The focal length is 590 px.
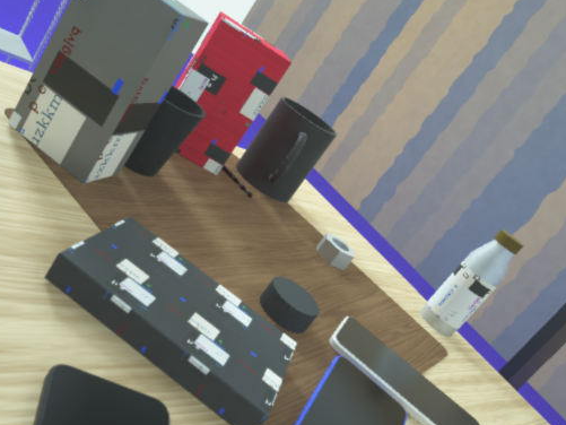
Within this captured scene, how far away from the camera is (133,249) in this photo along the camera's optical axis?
0.40 m

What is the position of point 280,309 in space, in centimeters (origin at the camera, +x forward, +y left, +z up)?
(47.9, 0.3, -7.8)

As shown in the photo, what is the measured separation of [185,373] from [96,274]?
0.08 metres

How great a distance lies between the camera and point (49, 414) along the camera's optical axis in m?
0.26

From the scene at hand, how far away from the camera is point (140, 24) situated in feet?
1.44

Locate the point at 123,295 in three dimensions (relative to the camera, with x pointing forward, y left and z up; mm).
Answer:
(346, 95, -49)

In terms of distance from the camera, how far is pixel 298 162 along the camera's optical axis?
0.74m

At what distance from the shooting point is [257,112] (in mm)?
670

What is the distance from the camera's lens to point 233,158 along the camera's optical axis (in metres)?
0.80

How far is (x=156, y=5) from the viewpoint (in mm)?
432

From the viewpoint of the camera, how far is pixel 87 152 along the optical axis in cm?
46.9

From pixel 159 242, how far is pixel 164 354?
0.353 ft

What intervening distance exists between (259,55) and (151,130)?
0.17 meters
